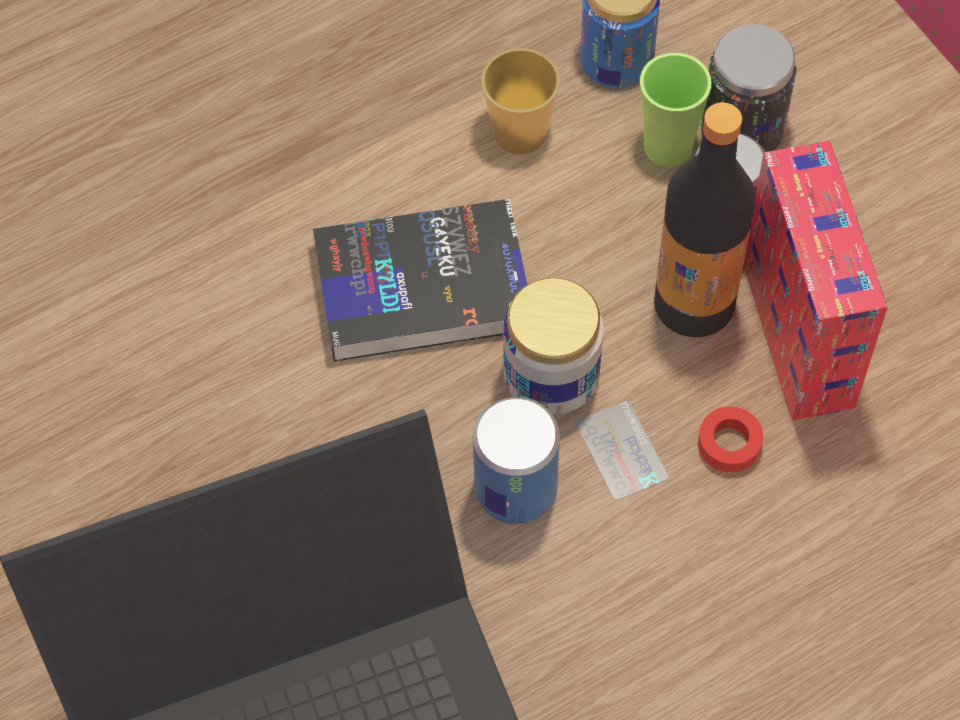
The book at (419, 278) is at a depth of 2.0 meters.
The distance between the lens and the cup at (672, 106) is 2.0 meters.
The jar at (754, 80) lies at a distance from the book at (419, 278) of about 0.4 meters.
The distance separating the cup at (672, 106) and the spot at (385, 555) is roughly 0.6 meters.
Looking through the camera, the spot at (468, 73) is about 3.2 meters away.
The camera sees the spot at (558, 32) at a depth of 3.3 meters.
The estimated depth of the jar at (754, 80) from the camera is 1.9 meters.
